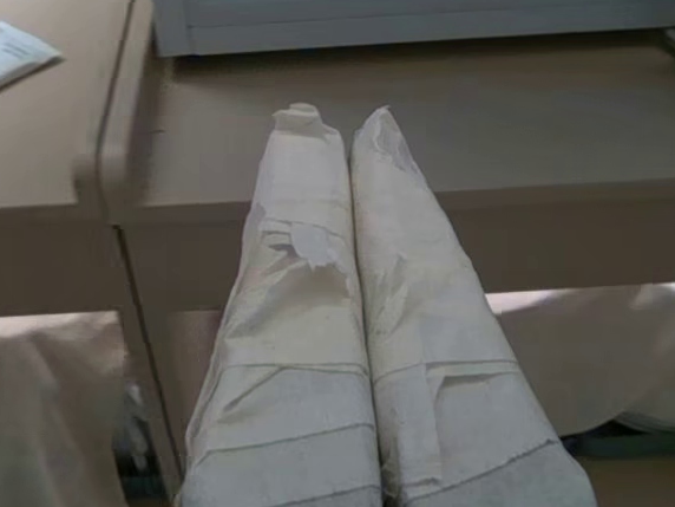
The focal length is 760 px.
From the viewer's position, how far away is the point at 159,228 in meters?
0.440

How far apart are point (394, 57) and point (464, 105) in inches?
2.68

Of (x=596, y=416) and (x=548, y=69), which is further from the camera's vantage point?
(x=596, y=416)

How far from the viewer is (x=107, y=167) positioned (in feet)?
1.343

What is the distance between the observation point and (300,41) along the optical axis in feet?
1.656

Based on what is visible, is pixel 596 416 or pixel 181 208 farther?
pixel 596 416

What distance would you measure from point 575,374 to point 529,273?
300 millimetres

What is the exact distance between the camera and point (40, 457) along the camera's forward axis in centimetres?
72.5

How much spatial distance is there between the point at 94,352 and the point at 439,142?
0.423 metres

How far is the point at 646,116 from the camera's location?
0.484 m

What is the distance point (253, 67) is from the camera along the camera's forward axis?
0.515 metres

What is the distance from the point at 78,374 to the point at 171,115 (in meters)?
0.346

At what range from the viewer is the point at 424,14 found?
0.503 meters

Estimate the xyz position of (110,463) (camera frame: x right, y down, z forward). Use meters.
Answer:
(-0.231, 0.211, 0.773)

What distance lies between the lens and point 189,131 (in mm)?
466

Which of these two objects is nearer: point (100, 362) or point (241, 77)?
point (241, 77)

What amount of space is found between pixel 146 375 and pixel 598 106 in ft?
1.169

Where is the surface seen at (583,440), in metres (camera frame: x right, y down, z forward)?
(0.256, 0.195, 0.844)

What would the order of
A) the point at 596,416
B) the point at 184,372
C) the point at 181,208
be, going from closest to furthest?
1. the point at 181,208
2. the point at 184,372
3. the point at 596,416

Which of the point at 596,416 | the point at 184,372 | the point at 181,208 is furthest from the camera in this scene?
the point at 596,416

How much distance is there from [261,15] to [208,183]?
12.9 cm

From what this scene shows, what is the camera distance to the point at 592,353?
74.2 cm

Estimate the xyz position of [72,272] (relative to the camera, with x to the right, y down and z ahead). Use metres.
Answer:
(-0.164, 0.012, 0.464)
